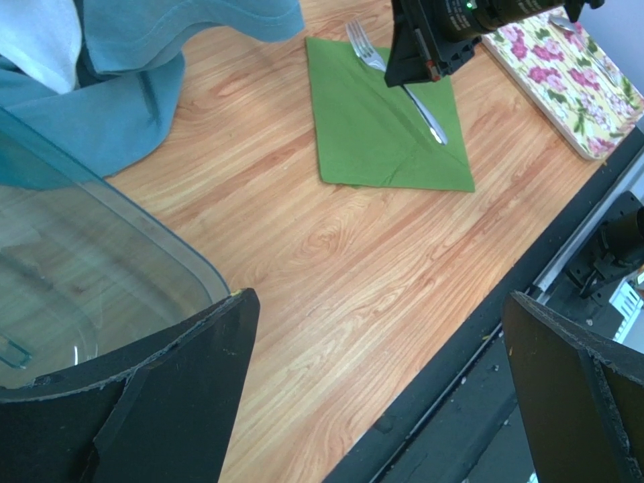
Question: Does the napkin at (380, 135) lie closer than 18 centimeters to the tips of the claw?
(a) No (b) Yes
Answer: (a)

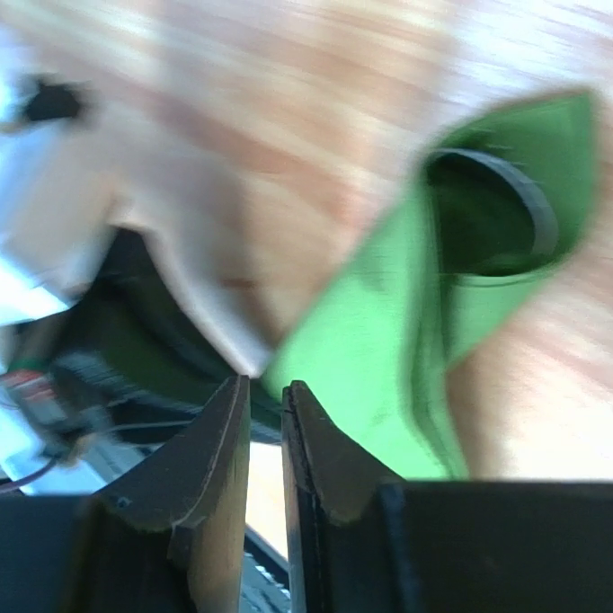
Question: Does the napkin roll at (373, 350) lie closer than 2.4 centimeters to the tips of the claw?
(a) No (b) Yes
Answer: (a)

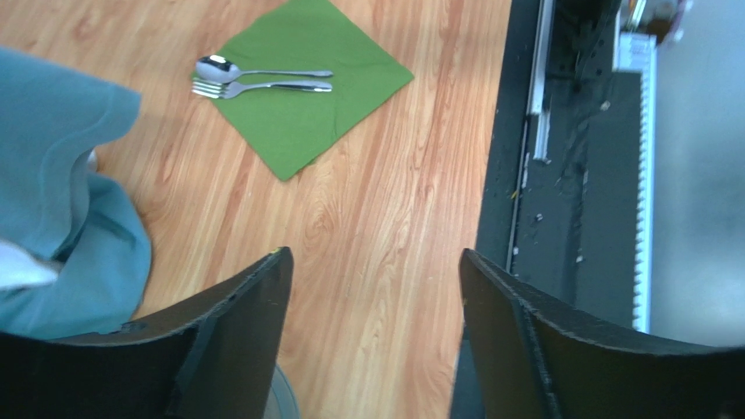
Question: Does the spoon at (262, 73) lie closer than 30 centimeters to the tips of the claw?
(a) Yes (b) No
Answer: (b)

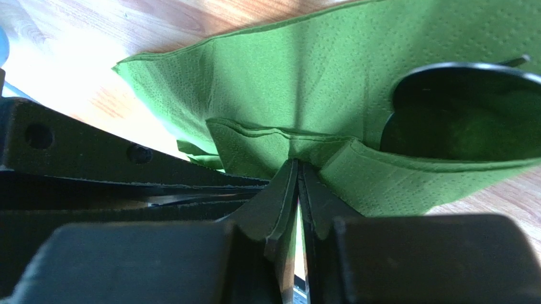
Question: Does the paper napkin at (316, 89) lie closer than 11 centimeters to the tips of the claw?
(a) No (b) Yes
Answer: (b)

